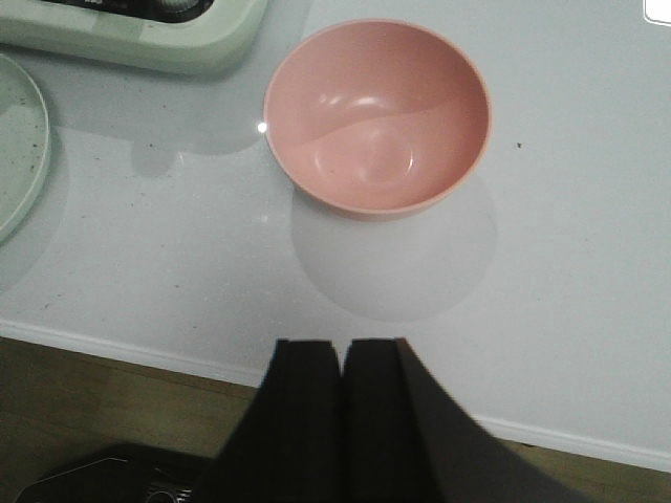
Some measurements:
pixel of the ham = not in this picture
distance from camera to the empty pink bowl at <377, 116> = 34.6 centimeters
